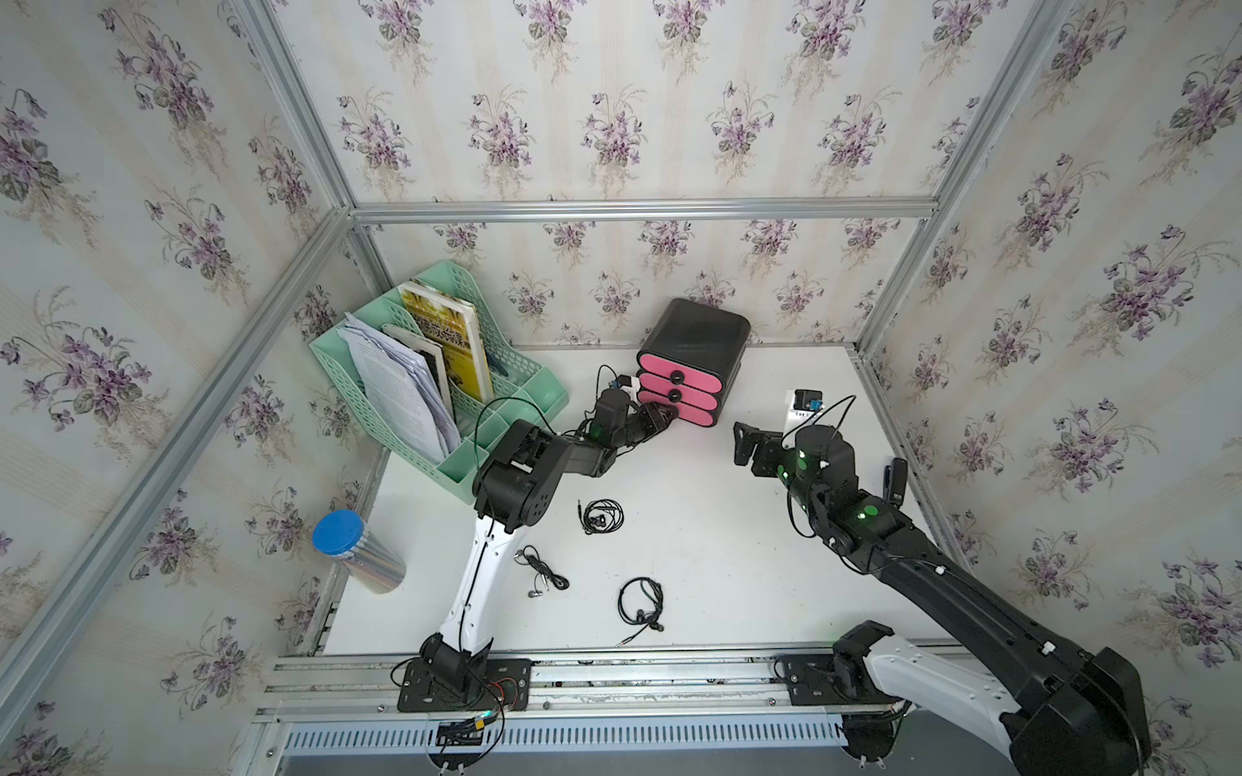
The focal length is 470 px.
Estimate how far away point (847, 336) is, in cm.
126.9
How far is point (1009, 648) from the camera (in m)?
0.435
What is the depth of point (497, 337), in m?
1.100
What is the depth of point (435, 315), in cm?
95.1
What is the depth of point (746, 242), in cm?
106.0
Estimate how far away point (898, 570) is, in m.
0.519
